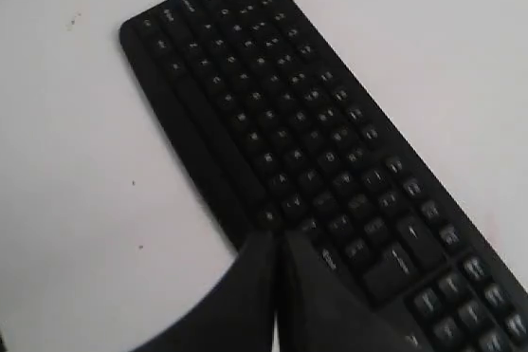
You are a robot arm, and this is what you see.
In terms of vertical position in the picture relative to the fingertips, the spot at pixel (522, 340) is further down.
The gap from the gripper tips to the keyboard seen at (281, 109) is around 9.5 in.
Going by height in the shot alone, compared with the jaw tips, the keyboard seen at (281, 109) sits higher.
